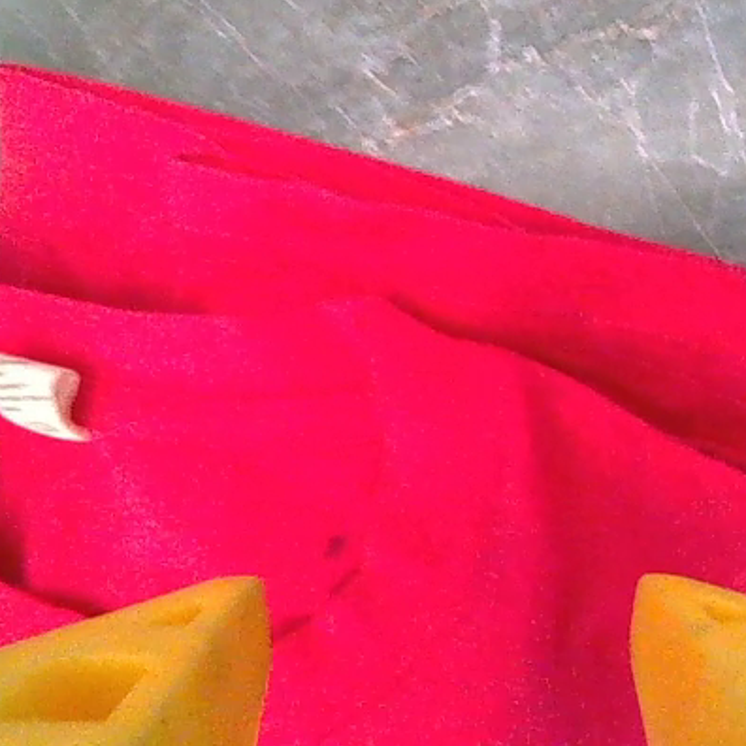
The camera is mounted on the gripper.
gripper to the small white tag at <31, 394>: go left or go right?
left
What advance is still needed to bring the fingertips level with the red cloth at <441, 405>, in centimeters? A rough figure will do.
approximately 5 cm
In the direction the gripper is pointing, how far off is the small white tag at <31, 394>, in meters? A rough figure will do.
approximately 0.07 m
